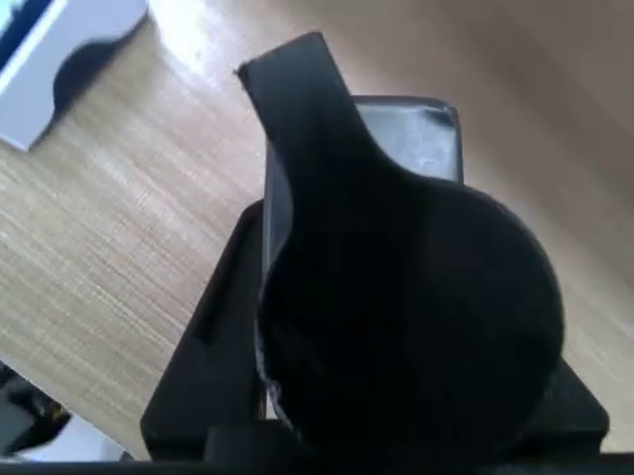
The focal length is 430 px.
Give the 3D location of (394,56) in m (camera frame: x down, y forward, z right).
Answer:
(-0.109, 0.261, 0.047)

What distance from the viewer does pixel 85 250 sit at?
238 millimetres

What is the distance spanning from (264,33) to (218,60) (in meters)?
0.031

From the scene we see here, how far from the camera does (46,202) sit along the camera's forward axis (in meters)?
0.234

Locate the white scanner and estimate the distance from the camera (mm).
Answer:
[0, 53], 181 mm

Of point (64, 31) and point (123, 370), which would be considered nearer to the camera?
point (64, 31)

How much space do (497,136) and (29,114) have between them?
0.262m

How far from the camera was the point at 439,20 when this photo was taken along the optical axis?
0.265 m

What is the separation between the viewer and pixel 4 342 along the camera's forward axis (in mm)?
233

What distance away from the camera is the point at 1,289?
0.232 m

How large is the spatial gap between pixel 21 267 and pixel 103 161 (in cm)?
7.4

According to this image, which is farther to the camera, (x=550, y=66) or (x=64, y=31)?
(x=550, y=66)

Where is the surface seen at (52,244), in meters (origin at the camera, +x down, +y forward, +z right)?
(0.004, 0.235, -0.147)

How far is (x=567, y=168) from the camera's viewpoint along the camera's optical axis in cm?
27.7

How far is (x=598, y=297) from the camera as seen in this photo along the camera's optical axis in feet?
0.920

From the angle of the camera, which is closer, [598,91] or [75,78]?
[75,78]

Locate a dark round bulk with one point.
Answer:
[411, 317]

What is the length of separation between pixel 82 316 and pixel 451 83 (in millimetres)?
256

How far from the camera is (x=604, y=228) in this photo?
0.921 ft
